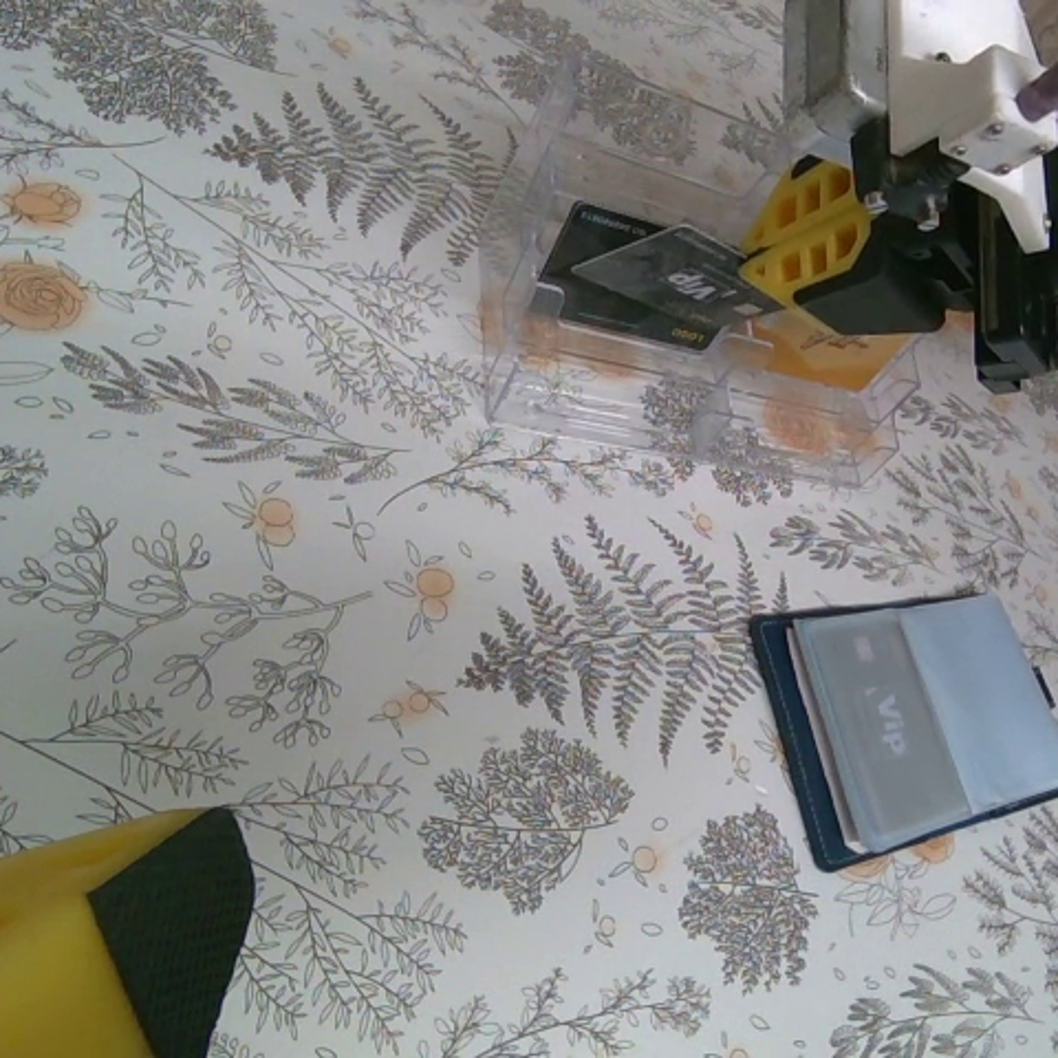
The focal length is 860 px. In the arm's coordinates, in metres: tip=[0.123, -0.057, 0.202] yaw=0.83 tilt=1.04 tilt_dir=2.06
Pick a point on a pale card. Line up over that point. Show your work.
Pale card: pixel (882, 717)
Spot straight below the gripper: (321, 936)
Gap right in the picture ≈ 0.214 m
Gap up in the picture ≈ 0.090 m
Picture right, in the arm's axes = (cos(yaw), sin(yaw)) = (cos(0.83), sin(0.83)) = (0.675, 0.738)
Picture up, in the arm's axes = (-sin(yaw), cos(yaw)) = (-0.738, 0.675)
Move = gap right × picture right + gap up × picture up = 0.214 × (0.675, 0.738) + 0.090 × (-0.738, 0.675) = (0.078, 0.219) m
Goal = tip + move = (0.123, -0.057) + (0.078, 0.219) = (0.201, 0.162) m
Distance to move = √(0.078² + 0.219²) = 0.232 m
Lined up to begin with (within 0.02 m)? 0.232 ≥ 0.02, so no
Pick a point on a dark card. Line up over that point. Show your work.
Dark card: pixel (673, 276)
Spot straight below the gripper: (321, 936)
Gap right in the picture ≈ 0.080 m
Gap up in the picture ≈ 0.230 m
Picture right, in the arm's axes = (cos(yaw), sin(yaw)) = (cos(0.83), sin(0.83)) = (0.675, 0.738)
Picture up, in the arm's axes = (-sin(yaw), cos(yaw)) = (-0.738, 0.675)
Move = gap right × picture right + gap up × picture up = 0.080 × (0.675, 0.738) + 0.230 × (-0.738, 0.675) = (-0.116, 0.214) m
Goal = tip + move = (0.123, -0.057) + (-0.116, 0.214) = (0.007, 0.157) m
Distance to move = √((-0.116)² + 0.214²) = 0.243 m
Lined up to begin with (within 0.02 m)? 0.243 ≥ 0.02, so no
